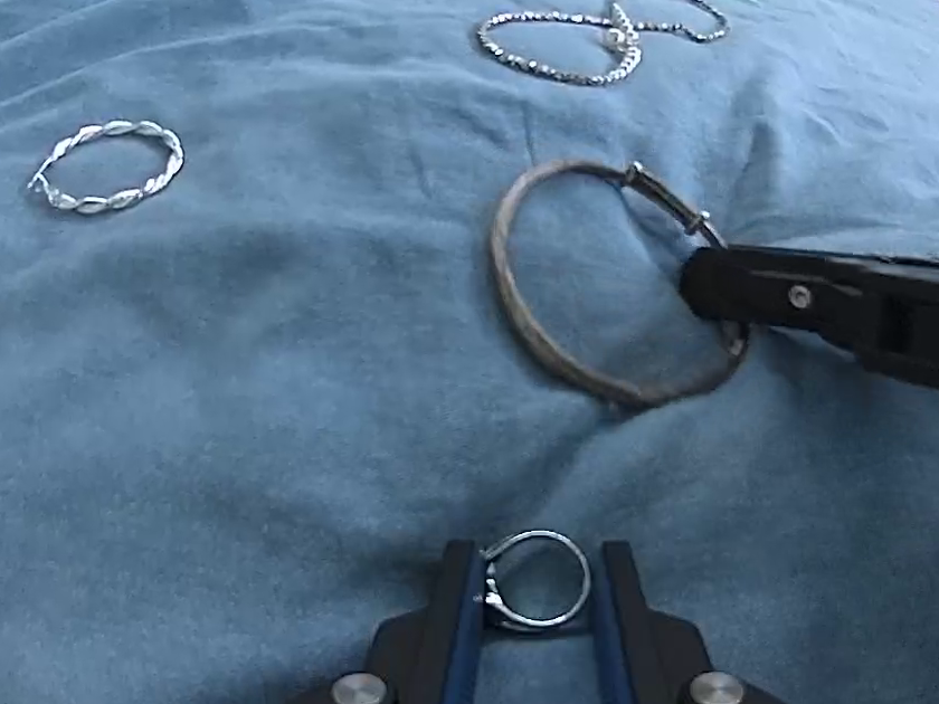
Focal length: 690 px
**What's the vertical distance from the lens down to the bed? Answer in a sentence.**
The camera is at 11 centimetres.

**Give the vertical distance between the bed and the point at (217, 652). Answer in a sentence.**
Its height is 0 centimetres.

